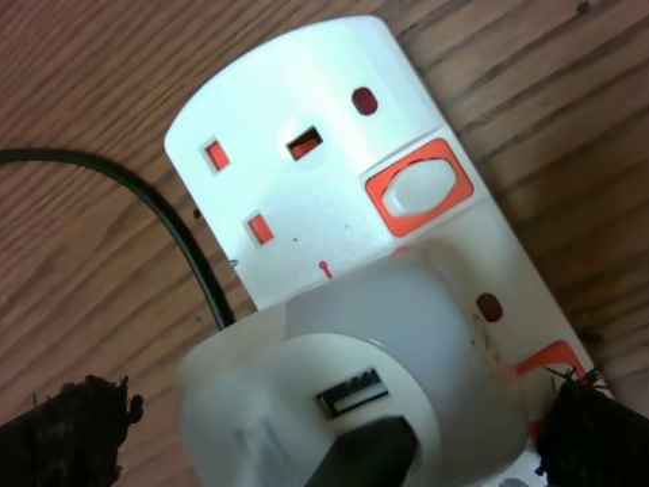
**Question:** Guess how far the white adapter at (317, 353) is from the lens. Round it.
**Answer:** In this image, the depth of the white adapter at (317, 353) is roughly 8 cm.

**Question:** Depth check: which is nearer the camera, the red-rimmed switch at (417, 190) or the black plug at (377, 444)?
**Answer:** In the depth comparison of the red-rimmed switch at (417, 190) and the black plug at (377, 444), the closer one is the black plug.

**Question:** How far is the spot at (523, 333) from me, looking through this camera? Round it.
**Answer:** The z-distance from the camera to the spot at (523, 333) is 10 cm.

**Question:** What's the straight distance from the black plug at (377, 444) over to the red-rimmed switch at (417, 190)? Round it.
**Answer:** The vector from the black plug at (377, 444) to the red-rimmed switch at (417, 190) has a length of 6 cm.

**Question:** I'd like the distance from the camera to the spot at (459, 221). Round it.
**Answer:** The estimated depth of the spot at (459, 221) from the camera is 10 cm.

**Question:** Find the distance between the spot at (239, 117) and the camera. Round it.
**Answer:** The camera sees the spot at (239, 117) at a depth of 11 cm.

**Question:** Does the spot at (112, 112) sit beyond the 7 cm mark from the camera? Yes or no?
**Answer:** yes

